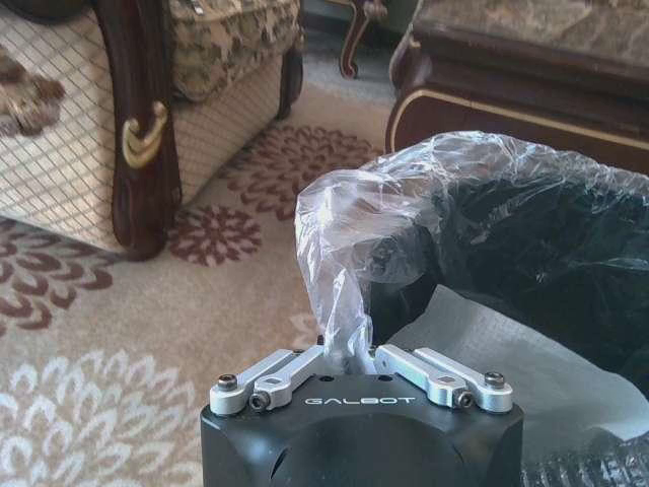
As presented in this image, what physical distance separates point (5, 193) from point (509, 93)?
871 millimetres

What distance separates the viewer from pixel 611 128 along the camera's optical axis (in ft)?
1.966

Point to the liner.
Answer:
[345, 244]

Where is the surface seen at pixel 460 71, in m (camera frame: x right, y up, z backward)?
(0.205, 0.271, -0.608)

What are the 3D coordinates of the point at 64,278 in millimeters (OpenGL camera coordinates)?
(-507, -57, -768)

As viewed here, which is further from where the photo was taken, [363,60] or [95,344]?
[363,60]

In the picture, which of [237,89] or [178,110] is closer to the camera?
[178,110]

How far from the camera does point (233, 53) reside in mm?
798

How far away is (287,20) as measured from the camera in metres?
0.997

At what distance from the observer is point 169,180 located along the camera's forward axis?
0.804m

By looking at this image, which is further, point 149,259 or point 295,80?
point 295,80

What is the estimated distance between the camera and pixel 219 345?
2.322 feet

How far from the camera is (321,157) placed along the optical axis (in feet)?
4.208

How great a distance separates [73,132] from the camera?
632 millimetres

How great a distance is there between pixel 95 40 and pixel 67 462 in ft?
1.914

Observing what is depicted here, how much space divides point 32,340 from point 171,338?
22.1cm

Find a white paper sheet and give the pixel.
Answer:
(506,369)

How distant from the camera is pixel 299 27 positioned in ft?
3.790

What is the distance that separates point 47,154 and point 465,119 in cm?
69.5
